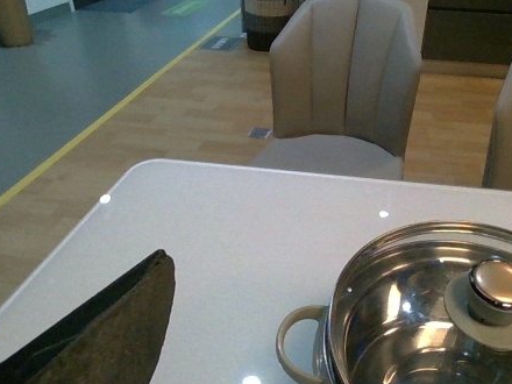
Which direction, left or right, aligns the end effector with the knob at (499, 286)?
right
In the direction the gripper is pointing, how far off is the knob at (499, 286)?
16cm
